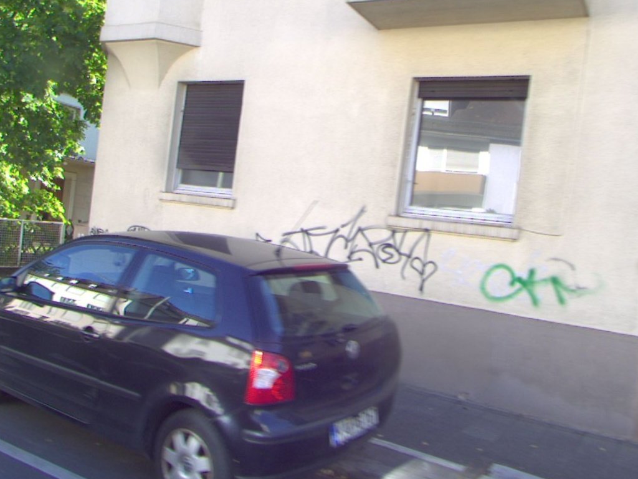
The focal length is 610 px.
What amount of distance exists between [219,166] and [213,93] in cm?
103

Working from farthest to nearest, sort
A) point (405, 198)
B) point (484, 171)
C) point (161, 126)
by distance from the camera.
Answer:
point (484, 171) > point (161, 126) > point (405, 198)

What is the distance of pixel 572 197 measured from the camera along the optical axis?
19.9 feet

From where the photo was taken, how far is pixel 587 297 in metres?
5.94

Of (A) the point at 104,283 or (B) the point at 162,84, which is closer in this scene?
(A) the point at 104,283

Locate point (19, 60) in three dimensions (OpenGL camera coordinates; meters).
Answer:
(-4.33, 2.48, -8.89)

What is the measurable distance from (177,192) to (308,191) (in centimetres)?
231

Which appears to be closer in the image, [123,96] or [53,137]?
[123,96]

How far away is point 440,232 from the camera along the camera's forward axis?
6649mm

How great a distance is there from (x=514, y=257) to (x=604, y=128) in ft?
4.81

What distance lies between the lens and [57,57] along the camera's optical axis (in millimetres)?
8936

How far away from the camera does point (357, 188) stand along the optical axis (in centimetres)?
723

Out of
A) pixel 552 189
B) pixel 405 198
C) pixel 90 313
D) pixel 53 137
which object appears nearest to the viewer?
pixel 90 313

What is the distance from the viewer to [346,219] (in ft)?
23.9

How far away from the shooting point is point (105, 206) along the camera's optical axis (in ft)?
30.7

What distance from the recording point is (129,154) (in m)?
9.16

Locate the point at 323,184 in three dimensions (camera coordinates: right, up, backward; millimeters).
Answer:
(55, 632, -7457)

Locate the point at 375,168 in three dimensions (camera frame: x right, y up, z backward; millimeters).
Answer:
(649, 783, -7127)

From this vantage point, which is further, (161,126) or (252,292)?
(161,126)

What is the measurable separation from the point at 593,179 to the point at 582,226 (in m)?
0.44

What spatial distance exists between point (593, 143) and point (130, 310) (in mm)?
4581

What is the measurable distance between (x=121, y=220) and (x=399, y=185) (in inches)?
176

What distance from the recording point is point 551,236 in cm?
611
